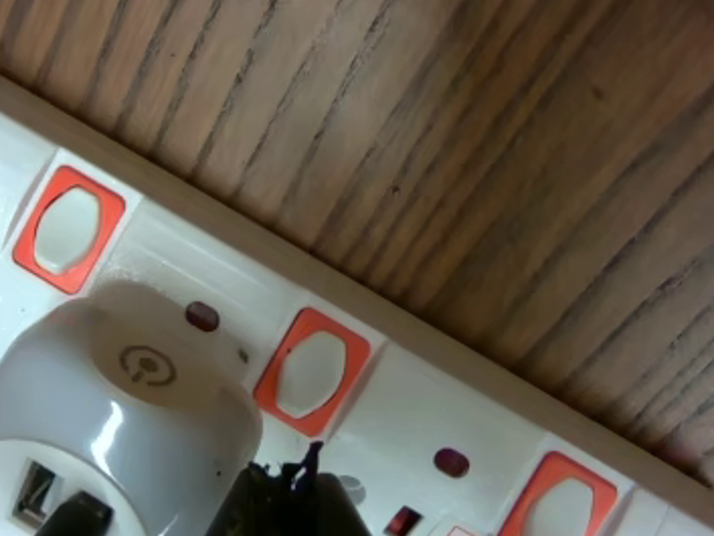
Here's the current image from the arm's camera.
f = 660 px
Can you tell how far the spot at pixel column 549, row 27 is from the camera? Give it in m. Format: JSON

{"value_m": 0.120}

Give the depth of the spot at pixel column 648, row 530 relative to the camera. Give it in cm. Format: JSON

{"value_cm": 12.6}

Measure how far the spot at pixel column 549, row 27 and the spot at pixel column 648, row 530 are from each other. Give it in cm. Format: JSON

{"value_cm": 9.4}

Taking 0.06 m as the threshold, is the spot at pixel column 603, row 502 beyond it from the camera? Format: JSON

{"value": true}

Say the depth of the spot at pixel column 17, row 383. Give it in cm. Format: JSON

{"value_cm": 9.5}

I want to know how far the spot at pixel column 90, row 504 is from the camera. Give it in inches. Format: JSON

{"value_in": 3.7}

